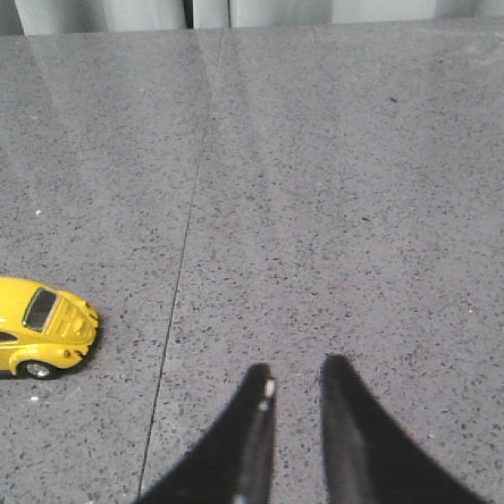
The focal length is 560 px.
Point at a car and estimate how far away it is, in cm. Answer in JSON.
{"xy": [24, 327], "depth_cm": 28.3}
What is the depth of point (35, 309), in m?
0.290
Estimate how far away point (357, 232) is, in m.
0.376
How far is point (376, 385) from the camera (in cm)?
28.7
